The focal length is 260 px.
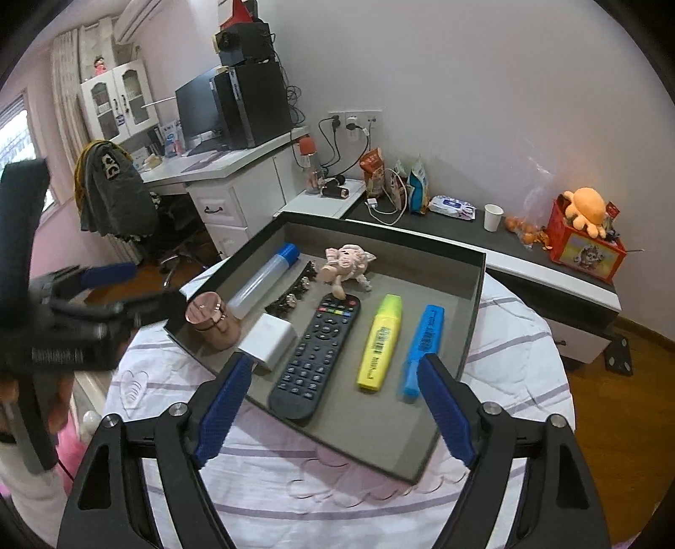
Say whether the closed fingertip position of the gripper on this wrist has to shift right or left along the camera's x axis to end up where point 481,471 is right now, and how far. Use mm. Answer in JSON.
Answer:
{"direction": "right", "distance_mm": 37}

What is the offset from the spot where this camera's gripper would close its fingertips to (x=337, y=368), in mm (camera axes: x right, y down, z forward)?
(3, 39, 113)

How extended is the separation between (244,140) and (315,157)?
31.3 centimetres

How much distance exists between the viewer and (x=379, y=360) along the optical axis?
8.91 inches

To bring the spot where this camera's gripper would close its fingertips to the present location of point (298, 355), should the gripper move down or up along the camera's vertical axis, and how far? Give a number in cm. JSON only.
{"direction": "down", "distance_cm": 2.6}

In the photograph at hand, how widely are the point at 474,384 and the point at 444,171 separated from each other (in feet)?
3.17

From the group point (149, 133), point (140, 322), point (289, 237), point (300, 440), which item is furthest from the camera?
point (149, 133)

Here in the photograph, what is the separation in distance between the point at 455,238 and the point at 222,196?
2.825ft

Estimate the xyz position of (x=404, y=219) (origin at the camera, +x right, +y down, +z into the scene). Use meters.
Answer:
(0.273, -0.267, 0.946)

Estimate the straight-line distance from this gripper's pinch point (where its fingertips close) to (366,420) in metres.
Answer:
0.11

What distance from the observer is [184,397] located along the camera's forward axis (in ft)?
0.77

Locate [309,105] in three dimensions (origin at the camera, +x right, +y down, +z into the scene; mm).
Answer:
(-113, -854, 989)

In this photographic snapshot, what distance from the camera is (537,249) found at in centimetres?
73.8

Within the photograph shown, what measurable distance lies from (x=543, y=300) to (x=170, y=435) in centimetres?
99.8

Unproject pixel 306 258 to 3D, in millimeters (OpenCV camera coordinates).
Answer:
(-38, -43, 364)

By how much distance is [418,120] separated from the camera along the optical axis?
2.709 ft

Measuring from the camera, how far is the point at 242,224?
944 mm

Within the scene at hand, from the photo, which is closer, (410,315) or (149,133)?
(410,315)

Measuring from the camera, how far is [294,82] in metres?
0.92

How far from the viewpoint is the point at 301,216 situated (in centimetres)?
35.0

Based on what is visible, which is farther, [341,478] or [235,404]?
[341,478]

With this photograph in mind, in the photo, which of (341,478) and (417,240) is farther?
(417,240)

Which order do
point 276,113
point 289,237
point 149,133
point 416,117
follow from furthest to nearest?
point 149,133
point 276,113
point 416,117
point 289,237

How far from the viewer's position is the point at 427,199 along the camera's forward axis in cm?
96.5

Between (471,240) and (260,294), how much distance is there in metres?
0.78

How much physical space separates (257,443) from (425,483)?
15.0 cm

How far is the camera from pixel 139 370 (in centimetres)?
26.2
